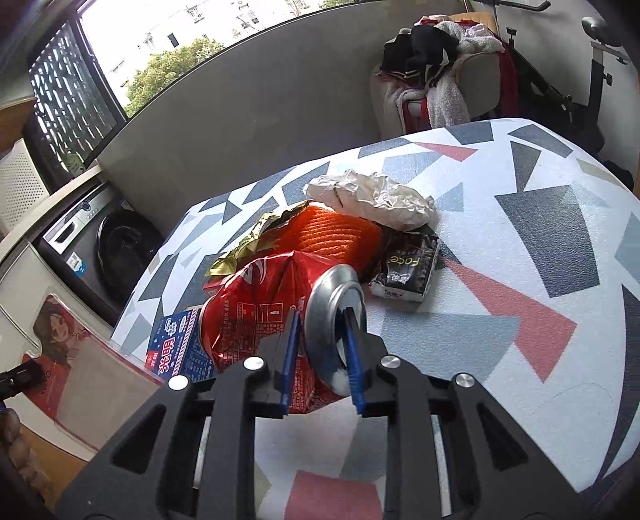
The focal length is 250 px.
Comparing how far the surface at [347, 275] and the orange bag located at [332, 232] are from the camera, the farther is the orange bag located at [332, 232].
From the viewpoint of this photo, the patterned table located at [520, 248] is 16.5 centimetres away.
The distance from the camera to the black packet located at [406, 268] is 18.8 centimetres.
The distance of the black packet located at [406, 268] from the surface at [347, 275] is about 8.8 centimetres.
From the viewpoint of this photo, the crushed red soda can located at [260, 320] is 13.8 centimetres away.
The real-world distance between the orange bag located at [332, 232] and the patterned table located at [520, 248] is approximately 17.8 centimetres.
